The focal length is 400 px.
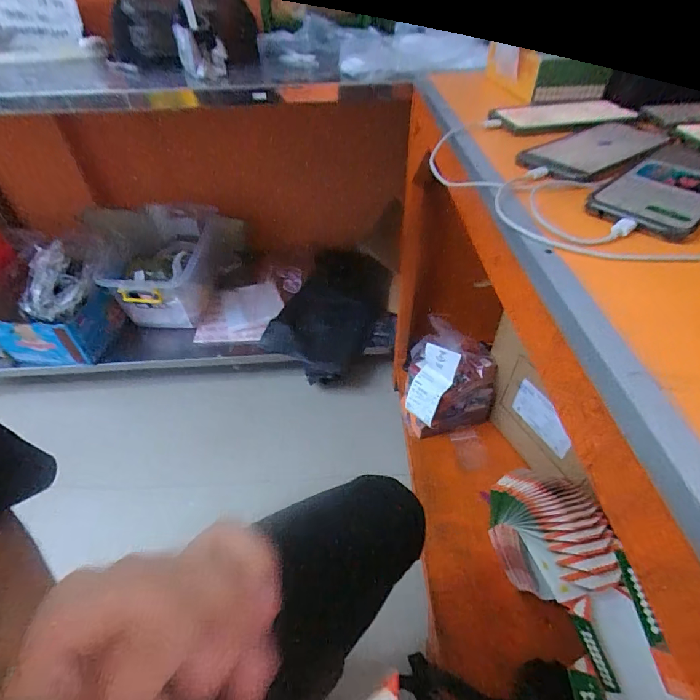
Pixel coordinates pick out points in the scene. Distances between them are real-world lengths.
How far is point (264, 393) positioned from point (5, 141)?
1030 millimetres

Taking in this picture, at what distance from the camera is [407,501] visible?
0.53 m

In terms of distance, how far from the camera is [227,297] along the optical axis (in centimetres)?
140.4

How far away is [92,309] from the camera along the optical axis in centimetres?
112.9

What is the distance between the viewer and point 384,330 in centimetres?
128.6

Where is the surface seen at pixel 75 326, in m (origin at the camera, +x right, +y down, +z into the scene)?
(-0.768, -0.065, 1.115)

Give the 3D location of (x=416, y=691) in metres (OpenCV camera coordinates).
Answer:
(0.122, 0.624, 0.727)

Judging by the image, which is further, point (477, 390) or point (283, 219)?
point (283, 219)

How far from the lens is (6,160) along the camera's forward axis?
1153 mm

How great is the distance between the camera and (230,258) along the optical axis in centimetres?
148.6

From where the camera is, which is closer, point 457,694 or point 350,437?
point 457,694

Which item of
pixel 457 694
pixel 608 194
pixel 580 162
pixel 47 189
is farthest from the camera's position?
pixel 47 189

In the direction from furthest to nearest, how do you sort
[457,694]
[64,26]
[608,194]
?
[64,26]
[457,694]
[608,194]

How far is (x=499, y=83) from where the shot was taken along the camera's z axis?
0.72 meters

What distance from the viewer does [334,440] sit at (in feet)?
4.35

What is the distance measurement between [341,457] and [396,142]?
3.070ft

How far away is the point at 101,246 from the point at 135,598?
1.36m

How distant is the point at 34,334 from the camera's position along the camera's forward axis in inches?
42.66

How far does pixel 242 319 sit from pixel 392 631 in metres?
0.98

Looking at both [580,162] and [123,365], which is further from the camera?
[123,365]

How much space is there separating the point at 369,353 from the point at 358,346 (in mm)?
45

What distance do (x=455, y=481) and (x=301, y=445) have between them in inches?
22.98

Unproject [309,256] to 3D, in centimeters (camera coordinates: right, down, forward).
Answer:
(-13.8, -31.7, 134.7)
